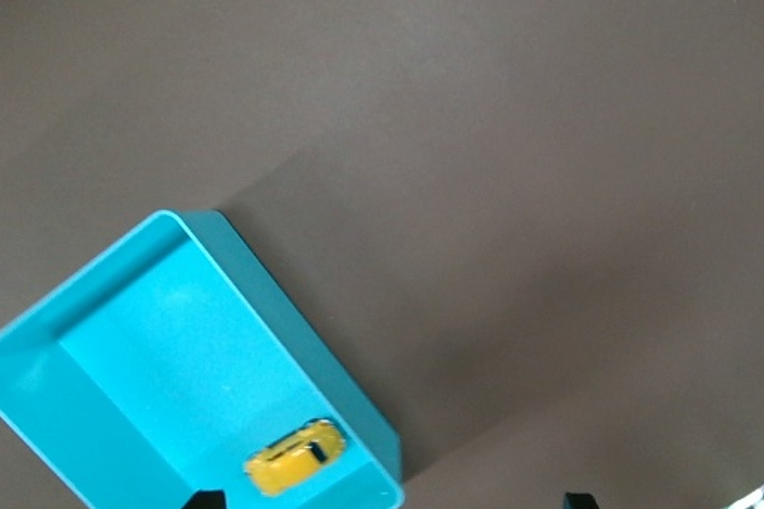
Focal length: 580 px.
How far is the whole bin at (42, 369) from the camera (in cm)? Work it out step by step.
Real span ≈ 24.8 cm
Edges: (88, 506), (311, 329)
Apparent span = √((311 − 88)² + (506 − 329)²) = 285 px
Depth = focal length × real span / apparent span = 580 × 24.8 / 285 = 50.5 cm
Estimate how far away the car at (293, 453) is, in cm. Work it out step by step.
Real span ≈ 4.6 cm
Edges: (285, 438), (308, 478)
Apparent span = √((308 − 285)² + (478 − 438)²) = 46 px
Depth = focal length × real span / apparent span = 580 × 4.6 / 46 = 58.0 cm
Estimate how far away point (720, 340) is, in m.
0.575
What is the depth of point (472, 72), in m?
0.515
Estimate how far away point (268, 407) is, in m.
0.595
